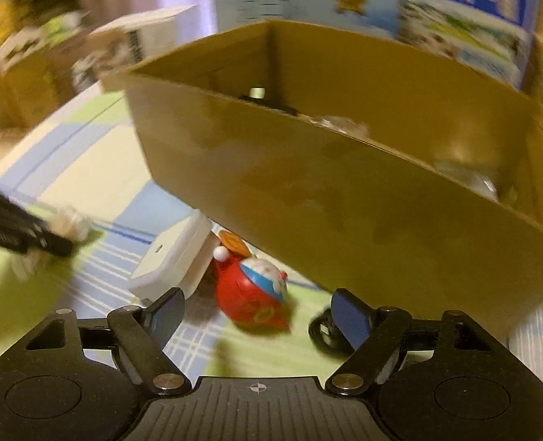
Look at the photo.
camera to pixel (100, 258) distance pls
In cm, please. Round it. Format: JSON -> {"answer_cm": 24}
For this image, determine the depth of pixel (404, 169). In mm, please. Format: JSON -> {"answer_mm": 119}
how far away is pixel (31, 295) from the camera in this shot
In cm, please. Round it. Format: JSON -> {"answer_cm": 21}
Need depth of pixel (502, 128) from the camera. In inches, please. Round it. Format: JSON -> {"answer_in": 9}
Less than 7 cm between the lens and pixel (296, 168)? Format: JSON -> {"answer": false}
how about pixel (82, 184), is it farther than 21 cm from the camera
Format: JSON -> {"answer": true}
